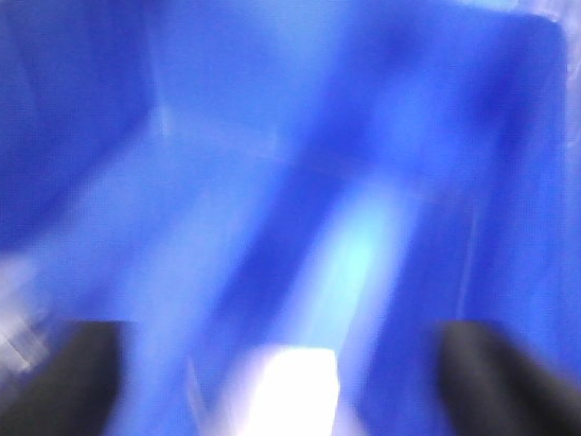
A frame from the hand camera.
Give me the depth of pixel (275,240). Reply in plain English.
Answer: In this image, the depth of pixel (275,240) is roughly 38.2 cm.
Please estimate how far pixel (563,27) lies from pixel (527,13). Reply in plain English.
Answer: The real-world distance between pixel (563,27) and pixel (527,13) is approximately 2.4 cm.
Please compute the straight-line distance between pixel (303,243) and pixel (275,240). Reply in plain English.
Answer: The real-world distance between pixel (303,243) and pixel (275,240) is approximately 2.1 cm.
What's the depth of pixel (60,181) in this frame? Reply in plain English.
Answer: Looking through the camera, pixel (60,181) is about 38.0 cm away.
Give me the range from the camera to pixel (303,243). Reply in plain English.
Answer: Seen from the camera, pixel (303,243) lies at a depth of 38.2 cm.
